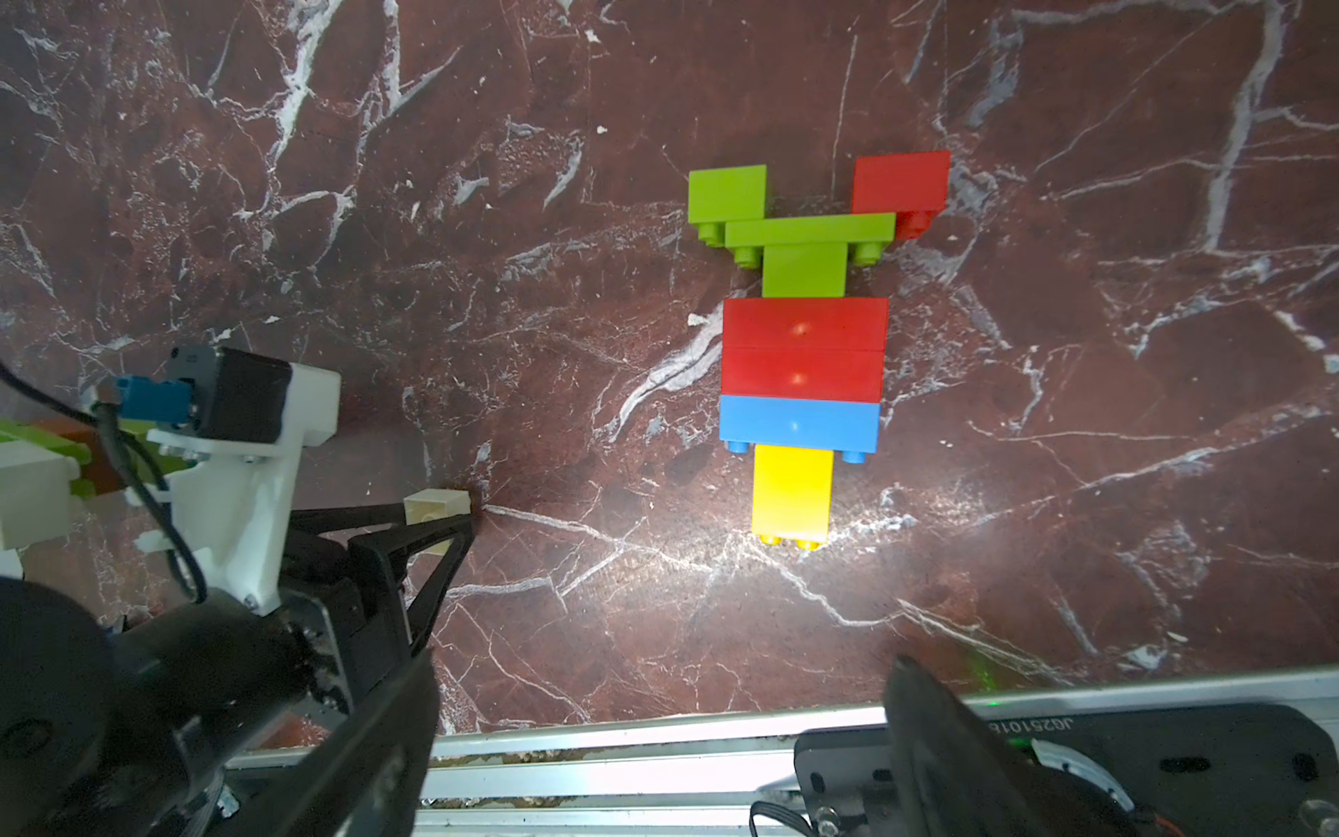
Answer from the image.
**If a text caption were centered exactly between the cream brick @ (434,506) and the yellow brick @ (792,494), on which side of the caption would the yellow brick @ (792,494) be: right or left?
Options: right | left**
right

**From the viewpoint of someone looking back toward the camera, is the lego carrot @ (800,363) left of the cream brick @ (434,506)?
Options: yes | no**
yes

